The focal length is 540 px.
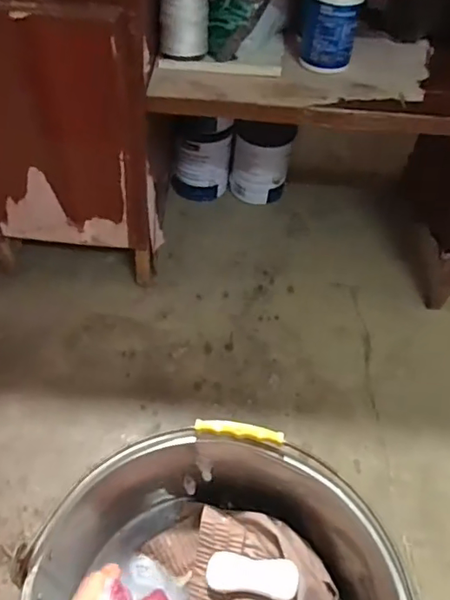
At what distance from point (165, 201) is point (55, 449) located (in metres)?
0.59

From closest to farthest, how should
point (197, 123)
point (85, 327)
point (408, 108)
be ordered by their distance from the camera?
point (408, 108) < point (85, 327) < point (197, 123)

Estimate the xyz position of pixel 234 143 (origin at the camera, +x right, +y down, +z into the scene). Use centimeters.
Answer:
(2.0, -33.1, 115.7)

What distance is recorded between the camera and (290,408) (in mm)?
914

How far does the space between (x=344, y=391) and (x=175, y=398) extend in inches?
11.49

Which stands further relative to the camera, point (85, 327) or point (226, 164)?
point (226, 164)

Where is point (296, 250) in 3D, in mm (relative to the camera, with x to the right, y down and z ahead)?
(149, -103, 1139)

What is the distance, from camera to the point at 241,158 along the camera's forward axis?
3.843 ft

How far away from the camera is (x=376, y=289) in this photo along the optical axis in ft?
3.55

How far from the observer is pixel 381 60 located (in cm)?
85.5

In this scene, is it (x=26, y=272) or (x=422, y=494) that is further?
(x=26, y=272)

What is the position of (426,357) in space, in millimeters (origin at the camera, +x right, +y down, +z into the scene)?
(364, 104, 993)

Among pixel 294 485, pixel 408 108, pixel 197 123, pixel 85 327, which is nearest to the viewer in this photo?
pixel 294 485

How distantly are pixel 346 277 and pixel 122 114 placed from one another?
22.05 inches

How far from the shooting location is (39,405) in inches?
35.20

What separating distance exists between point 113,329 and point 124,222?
0.21 m

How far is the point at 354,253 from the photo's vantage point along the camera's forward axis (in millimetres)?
1137

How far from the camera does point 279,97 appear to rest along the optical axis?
0.78 metres

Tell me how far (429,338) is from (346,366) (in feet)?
0.56

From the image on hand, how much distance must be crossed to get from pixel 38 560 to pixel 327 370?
0.61 metres

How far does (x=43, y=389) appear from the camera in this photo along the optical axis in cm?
91.5

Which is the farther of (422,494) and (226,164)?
(226,164)

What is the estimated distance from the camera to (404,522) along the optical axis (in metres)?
0.79
